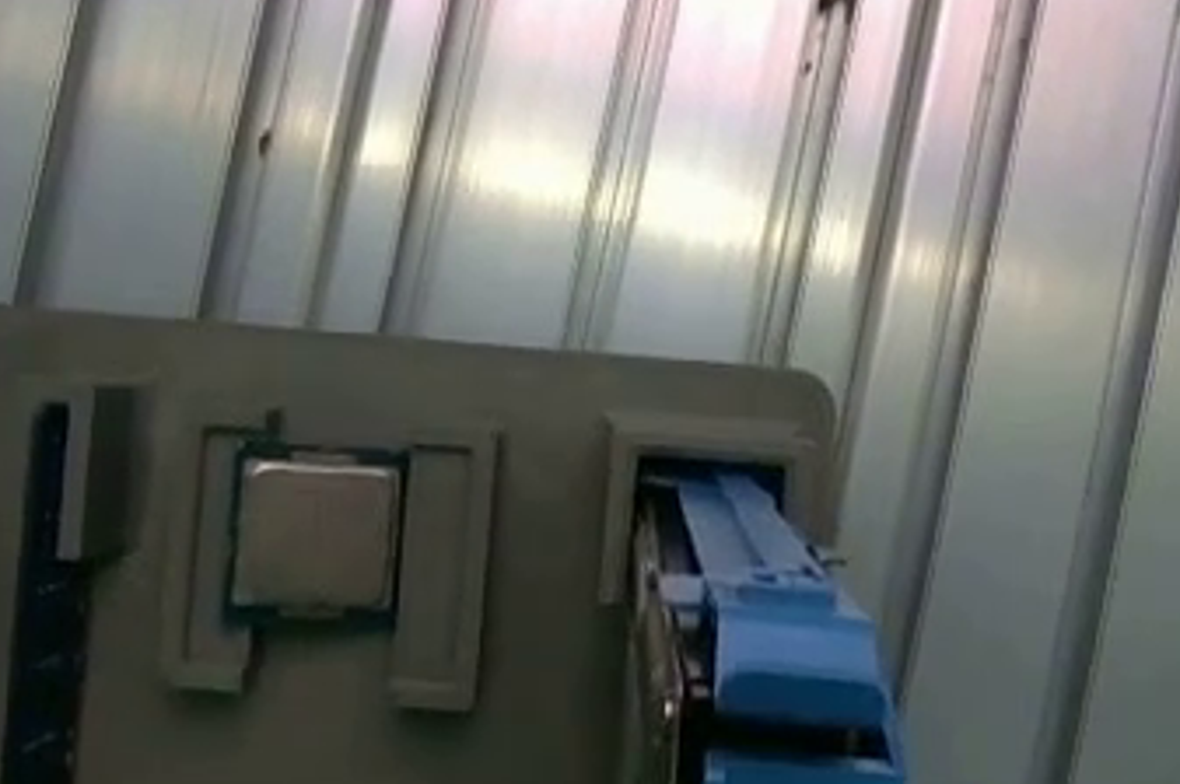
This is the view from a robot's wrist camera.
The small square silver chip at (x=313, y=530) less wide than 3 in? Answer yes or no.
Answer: Yes
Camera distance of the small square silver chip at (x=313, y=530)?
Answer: Its depth is about 28.6 cm.
